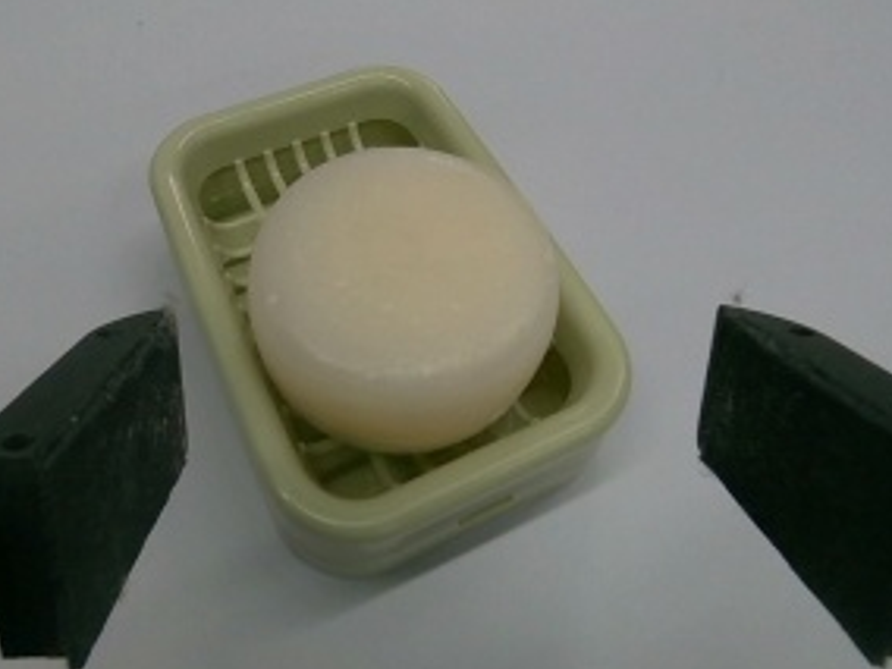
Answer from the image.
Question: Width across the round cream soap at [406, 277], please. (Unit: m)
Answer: 0.064 m.

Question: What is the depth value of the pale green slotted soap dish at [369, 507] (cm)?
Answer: 13.3 cm.

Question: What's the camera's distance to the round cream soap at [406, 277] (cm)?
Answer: 13.9 cm.

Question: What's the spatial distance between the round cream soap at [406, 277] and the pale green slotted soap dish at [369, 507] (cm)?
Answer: 4.6 cm.

